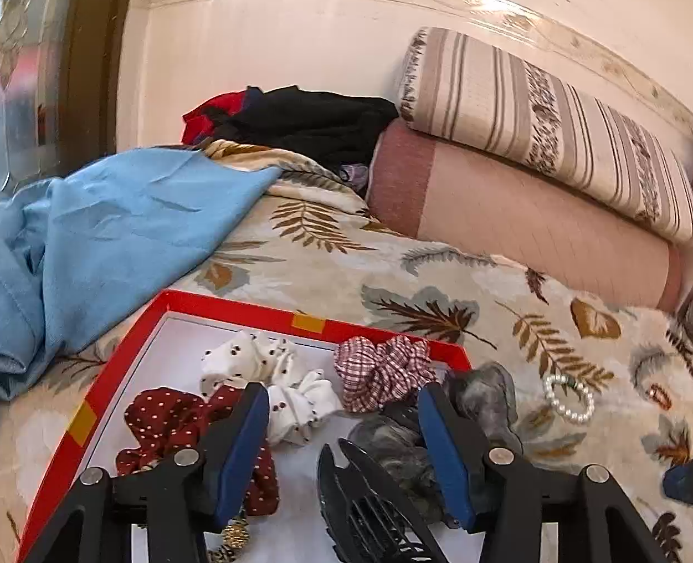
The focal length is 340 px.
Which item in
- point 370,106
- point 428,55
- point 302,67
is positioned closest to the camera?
point 428,55

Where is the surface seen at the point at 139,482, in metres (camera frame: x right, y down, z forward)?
(-0.052, 0.049, 0.063)

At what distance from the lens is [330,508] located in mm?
138

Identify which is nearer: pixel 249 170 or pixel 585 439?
pixel 585 439

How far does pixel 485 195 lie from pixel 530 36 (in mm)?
524

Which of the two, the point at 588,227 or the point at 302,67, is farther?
the point at 302,67

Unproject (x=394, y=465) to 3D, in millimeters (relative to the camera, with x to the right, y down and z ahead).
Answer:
(28, 104, 172)

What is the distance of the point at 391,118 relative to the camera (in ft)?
2.205

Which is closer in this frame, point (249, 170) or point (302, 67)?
point (249, 170)

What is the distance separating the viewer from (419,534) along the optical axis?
4.71 inches

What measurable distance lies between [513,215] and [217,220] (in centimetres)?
49.9

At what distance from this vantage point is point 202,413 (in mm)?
157

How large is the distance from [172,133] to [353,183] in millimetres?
702

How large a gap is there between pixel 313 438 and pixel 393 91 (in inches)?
32.11

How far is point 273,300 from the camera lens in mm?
328

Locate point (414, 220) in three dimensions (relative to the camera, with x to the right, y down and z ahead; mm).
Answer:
(122, -110, 603)

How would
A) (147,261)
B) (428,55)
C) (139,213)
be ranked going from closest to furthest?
1. (147,261)
2. (139,213)
3. (428,55)

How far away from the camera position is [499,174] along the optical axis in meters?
0.556

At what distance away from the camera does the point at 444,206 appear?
0.585 m

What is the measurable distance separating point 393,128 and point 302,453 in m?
0.624

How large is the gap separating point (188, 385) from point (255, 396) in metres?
0.139

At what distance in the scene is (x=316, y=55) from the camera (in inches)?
29.30

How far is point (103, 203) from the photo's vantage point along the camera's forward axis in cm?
37.8
